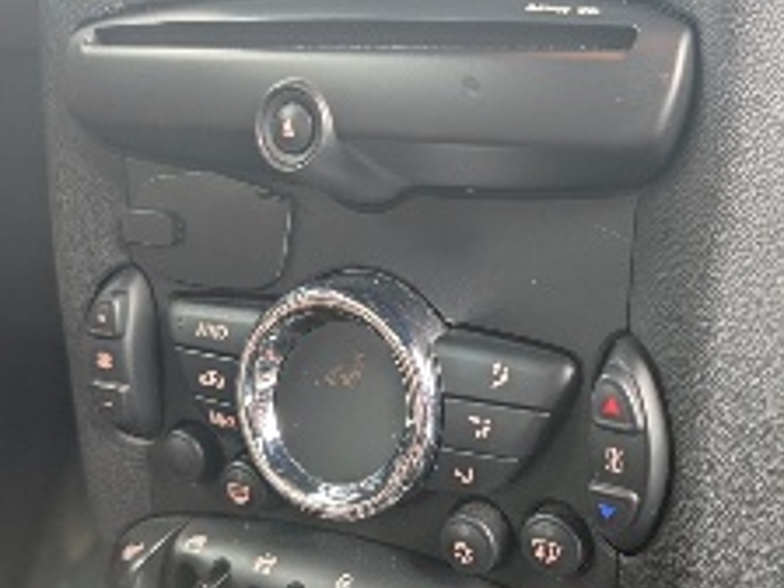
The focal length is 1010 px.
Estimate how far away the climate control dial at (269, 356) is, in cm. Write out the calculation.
Opposite edges: (345, 269), (345, 522)
Real span ≈ 6.6 cm
Span in the image = 522 - 269 = 253 px
Depth = focal length * real span / span in the image = 1010 * 6.6 / 253 = 26.3 cm
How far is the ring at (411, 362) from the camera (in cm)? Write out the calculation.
Opposite edges: (345, 269), (345, 522)
Real span ≈ 6.6 cm
Span in the image = 522 - 269 = 253 px
Depth = focal length * real span / span in the image = 1010 * 6.6 / 253 = 26.3 cm
